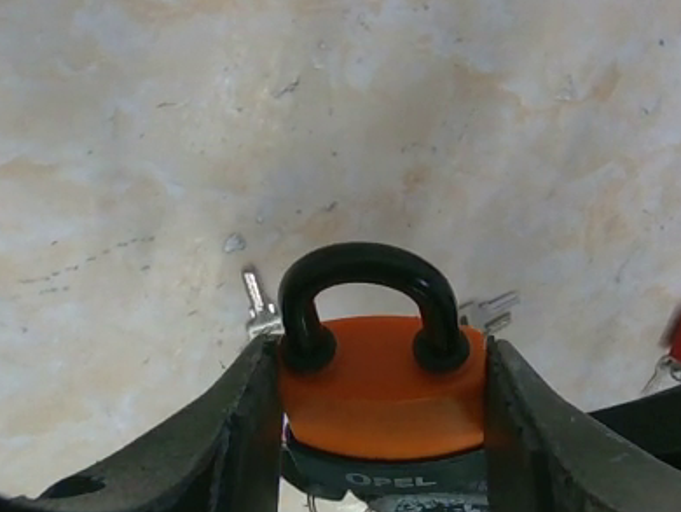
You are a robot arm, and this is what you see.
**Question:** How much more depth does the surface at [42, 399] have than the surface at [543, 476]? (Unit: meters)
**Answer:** That's about 0.189 m.

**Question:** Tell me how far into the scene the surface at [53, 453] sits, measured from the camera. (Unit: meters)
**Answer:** Maybe 0.285 m.

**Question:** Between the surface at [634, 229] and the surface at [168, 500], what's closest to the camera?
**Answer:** The surface at [168, 500] is the nearer one.

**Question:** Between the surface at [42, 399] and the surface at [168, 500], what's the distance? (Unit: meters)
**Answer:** Close to 0.230 m.

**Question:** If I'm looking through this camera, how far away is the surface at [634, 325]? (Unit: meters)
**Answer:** That's 0.416 m.

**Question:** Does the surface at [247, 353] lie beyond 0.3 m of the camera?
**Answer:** nope

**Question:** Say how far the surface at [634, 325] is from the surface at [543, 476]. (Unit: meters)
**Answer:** About 0.368 m apart.

